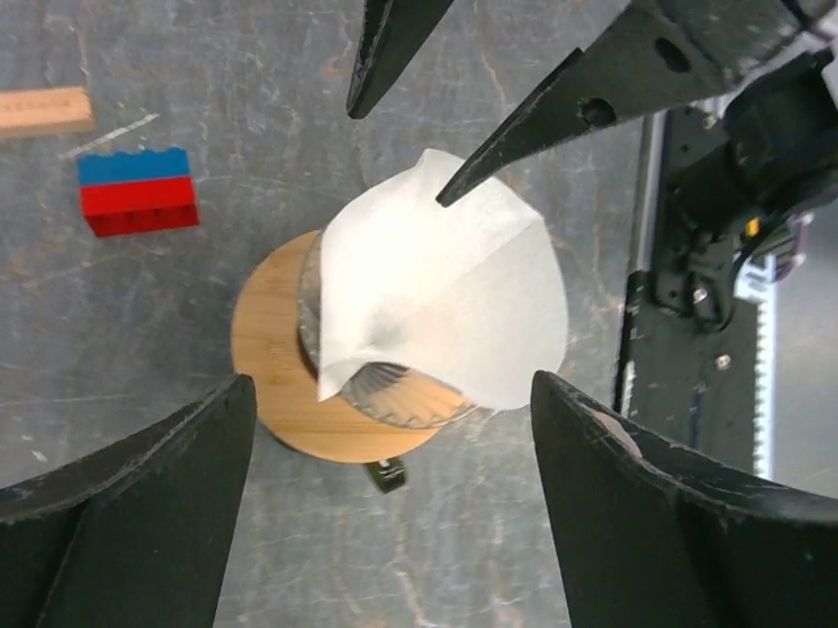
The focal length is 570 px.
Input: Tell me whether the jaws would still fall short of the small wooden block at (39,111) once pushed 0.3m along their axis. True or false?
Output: false
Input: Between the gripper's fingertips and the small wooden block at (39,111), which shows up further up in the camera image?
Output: the small wooden block at (39,111)
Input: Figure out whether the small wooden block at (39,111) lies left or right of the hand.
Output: left
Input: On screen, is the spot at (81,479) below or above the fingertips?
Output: below
